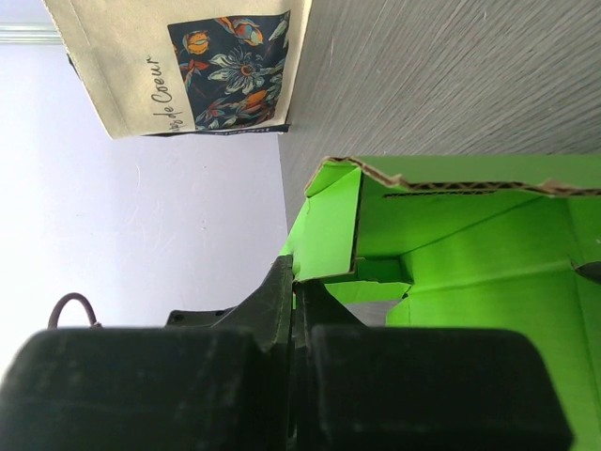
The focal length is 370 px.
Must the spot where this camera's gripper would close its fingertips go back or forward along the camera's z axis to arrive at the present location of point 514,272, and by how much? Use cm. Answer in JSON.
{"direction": "back", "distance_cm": 2.1}

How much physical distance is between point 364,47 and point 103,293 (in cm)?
67.9

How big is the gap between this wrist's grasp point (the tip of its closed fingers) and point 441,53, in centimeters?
11.7

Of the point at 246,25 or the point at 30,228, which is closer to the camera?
the point at 246,25

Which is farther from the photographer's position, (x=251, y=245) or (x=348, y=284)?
(x=251, y=245)

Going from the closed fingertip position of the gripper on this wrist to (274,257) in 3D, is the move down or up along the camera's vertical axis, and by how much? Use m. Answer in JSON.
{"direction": "down", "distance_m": 0.050}

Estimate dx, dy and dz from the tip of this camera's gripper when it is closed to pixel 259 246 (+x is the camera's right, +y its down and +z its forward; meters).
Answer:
(-0.085, 0.027, 0.618)

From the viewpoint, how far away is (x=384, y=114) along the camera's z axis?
23.0 cm

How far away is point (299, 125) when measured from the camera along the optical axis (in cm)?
50.9

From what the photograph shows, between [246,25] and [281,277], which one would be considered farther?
[246,25]

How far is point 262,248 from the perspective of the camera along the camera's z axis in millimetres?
767

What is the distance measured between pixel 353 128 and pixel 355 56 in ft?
0.170

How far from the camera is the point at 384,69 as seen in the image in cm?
22.4

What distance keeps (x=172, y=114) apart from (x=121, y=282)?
41.7 cm

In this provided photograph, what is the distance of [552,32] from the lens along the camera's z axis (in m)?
0.108

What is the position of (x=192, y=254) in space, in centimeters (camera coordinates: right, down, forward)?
(-22.1, 5.9, 74.5)

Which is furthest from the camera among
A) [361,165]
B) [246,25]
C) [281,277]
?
[246,25]

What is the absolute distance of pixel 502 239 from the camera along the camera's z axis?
0.437 feet

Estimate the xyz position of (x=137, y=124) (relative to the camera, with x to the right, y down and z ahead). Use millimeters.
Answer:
(-197, -121, 439)

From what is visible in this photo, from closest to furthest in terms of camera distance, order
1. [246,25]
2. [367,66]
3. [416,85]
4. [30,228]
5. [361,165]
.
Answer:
[361,165] < [416,85] < [367,66] < [246,25] < [30,228]

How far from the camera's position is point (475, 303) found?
5.91 inches

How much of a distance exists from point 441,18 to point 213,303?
2.209ft

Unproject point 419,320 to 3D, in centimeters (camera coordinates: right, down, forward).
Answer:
(6.3, 5.1, 19.5)

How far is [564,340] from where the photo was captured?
110mm

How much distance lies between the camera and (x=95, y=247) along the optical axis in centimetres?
71.9

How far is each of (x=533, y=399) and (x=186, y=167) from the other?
79.0 centimetres

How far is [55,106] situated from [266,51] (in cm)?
55.8
